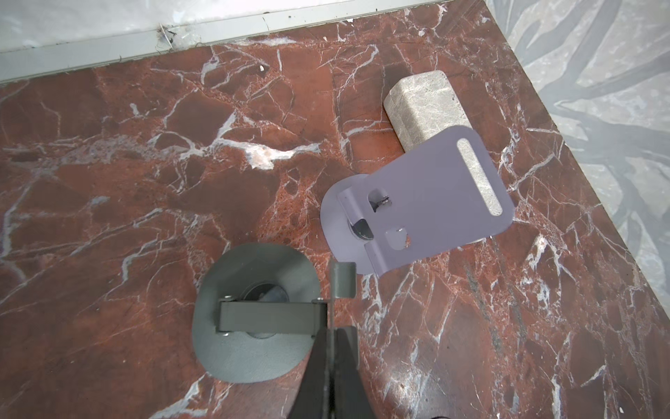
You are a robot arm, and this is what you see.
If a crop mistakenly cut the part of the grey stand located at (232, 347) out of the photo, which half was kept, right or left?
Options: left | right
right
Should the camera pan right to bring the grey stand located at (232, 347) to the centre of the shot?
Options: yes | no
no
